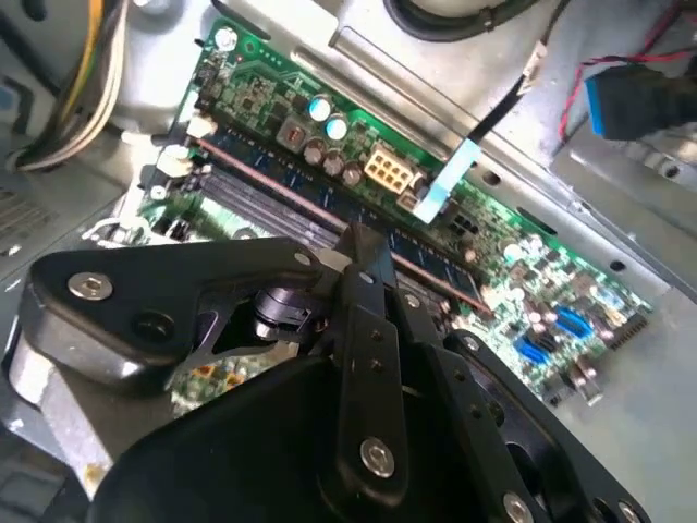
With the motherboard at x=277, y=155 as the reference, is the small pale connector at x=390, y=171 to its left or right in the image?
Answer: Right.
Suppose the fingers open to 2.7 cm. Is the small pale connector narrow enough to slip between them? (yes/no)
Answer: Yes.
